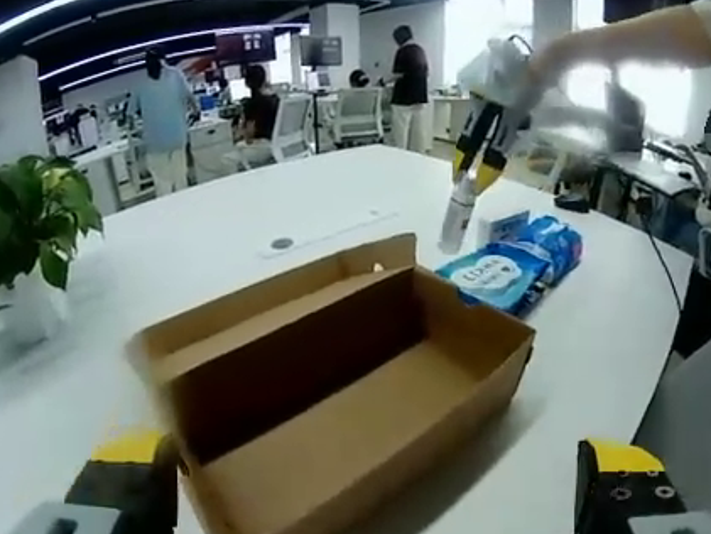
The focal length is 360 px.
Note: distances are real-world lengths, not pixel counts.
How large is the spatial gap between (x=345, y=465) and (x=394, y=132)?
11.973 ft

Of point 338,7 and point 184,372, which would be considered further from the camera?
point 338,7

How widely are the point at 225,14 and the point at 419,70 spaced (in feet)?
13.23

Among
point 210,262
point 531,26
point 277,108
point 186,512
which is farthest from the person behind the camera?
point 531,26

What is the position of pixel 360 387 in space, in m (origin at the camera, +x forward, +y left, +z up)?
(0.348, -0.004, -0.123)

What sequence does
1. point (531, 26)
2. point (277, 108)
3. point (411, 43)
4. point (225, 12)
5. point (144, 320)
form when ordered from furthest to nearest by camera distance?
1. point (225, 12)
2. point (531, 26)
3. point (411, 43)
4. point (277, 108)
5. point (144, 320)

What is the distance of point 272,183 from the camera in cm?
96.4

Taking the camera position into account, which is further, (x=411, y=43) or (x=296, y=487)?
(x=411, y=43)

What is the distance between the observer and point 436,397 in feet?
1.08

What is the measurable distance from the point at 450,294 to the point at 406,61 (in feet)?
11.40

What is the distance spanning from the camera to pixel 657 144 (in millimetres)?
1137

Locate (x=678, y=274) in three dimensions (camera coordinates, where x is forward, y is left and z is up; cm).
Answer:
(48.8, -63.5, -1.0)

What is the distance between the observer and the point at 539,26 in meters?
3.39

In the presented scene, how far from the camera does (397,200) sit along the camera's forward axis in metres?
0.80

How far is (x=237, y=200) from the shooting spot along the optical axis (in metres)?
0.87

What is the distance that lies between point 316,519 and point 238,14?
6871 mm

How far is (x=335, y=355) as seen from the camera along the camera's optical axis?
349 mm

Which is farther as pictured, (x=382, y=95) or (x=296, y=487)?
(x=382, y=95)

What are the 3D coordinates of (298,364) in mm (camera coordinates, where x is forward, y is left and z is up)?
(323, 55, -91)

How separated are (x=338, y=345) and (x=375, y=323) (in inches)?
1.89

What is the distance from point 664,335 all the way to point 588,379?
0.19 m

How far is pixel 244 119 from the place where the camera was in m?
2.49

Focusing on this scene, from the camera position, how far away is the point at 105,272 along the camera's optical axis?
0.59m
